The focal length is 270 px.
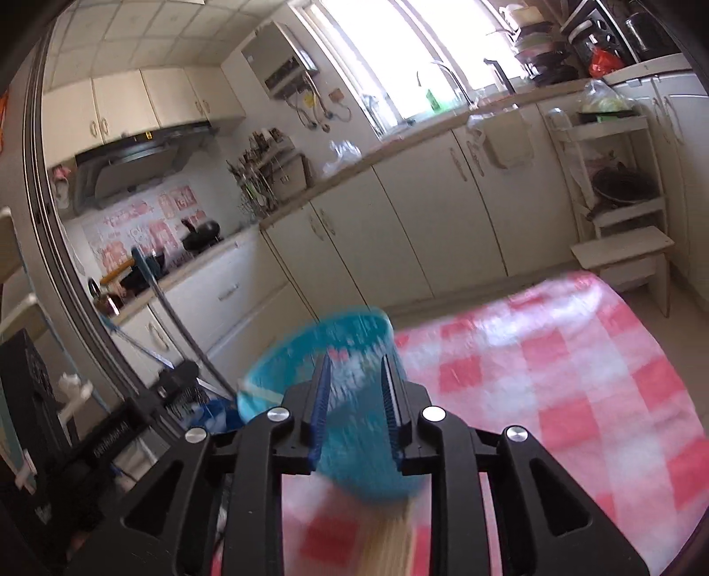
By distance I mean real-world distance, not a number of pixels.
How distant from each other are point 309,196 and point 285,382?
3.883ft

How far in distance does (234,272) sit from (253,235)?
0.267m

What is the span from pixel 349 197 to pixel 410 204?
0.287m

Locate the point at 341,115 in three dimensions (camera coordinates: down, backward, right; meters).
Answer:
(-1.159, -1.461, -0.095)

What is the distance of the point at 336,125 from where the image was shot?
4.948ft

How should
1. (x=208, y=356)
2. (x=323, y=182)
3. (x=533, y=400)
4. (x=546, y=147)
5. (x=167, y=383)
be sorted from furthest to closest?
1. (x=323, y=182)
2. (x=208, y=356)
3. (x=546, y=147)
4. (x=533, y=400)
5. (x=167, y=383)

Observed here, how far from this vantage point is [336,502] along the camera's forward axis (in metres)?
0.231

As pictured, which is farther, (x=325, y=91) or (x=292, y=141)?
(x=292, y=141)

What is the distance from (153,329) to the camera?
0.884m

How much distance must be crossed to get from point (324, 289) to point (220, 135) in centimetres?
154.3

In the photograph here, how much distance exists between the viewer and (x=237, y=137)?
1.762 m

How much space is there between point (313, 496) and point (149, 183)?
2042 mm

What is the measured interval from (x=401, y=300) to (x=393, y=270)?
17.0cm

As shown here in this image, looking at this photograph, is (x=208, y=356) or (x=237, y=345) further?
(x=237, y=345)

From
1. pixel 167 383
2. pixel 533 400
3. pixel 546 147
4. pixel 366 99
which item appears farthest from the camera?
pixel 366 99

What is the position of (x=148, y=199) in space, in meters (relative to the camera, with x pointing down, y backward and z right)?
(-0.657, -1.352, -1.406)

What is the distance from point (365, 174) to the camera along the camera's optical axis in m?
1.103

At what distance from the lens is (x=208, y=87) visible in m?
1.359

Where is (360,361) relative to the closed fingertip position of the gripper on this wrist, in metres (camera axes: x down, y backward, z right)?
(0.004, -0.038, 0.002)

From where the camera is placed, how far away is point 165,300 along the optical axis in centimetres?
50.5

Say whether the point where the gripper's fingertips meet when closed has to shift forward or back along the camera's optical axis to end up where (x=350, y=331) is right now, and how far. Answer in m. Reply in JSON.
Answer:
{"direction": "forward", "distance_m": 0.120}

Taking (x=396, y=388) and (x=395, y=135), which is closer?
(x=396, y=388)

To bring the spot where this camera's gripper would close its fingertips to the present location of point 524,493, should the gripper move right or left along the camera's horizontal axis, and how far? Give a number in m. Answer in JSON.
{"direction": "right", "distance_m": 0.039}

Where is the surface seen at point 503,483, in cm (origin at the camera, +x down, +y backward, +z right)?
(5.2, -5.5, 4.1)

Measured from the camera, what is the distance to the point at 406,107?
1.343m

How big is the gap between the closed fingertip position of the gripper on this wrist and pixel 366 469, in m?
0.104

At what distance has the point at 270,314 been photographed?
1.421 meters
